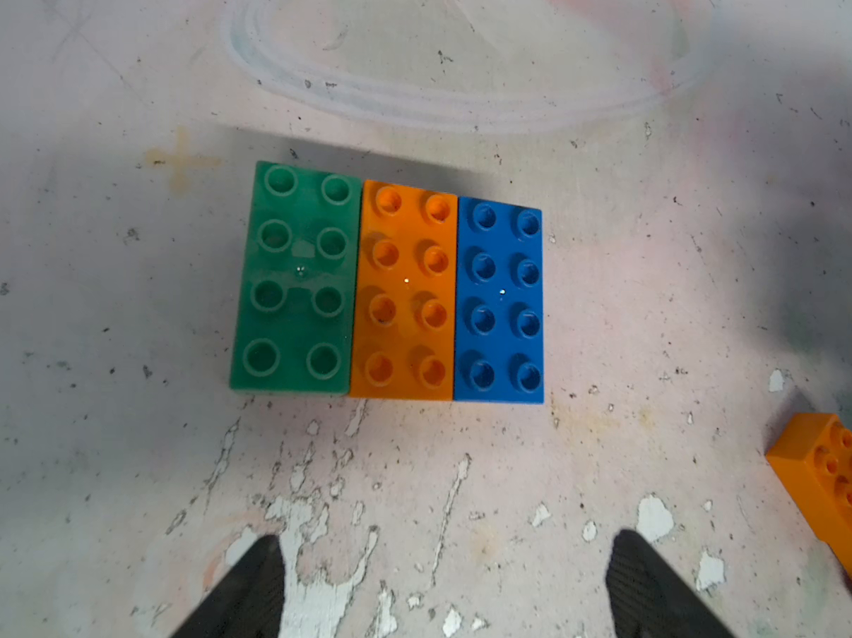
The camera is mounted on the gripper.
If the image is covered over from the bottom upward, is the blue brick at (497, 368) hidden before the orange brick at (408, 224)? Yes.
Suppose the green brick at (295, 317) gets towed away from the blue brick at (497, 368). Which side of the green brick at (295, 317) is at the front, right or left? Left.
